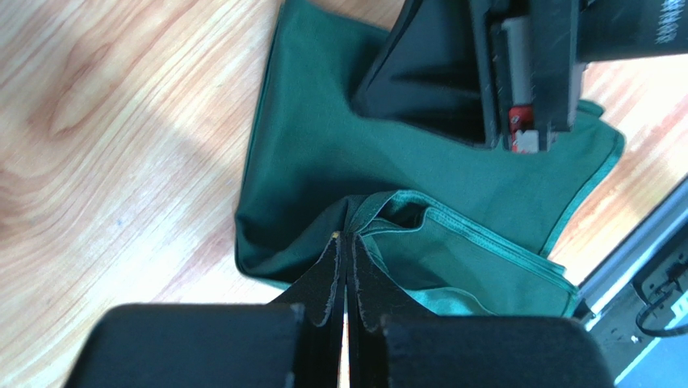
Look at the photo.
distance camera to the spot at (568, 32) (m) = 0.090
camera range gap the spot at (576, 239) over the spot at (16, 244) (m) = 0.129
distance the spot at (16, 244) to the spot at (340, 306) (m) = 0.177
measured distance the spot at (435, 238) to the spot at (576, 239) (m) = 0.142
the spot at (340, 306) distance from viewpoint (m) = 0.078
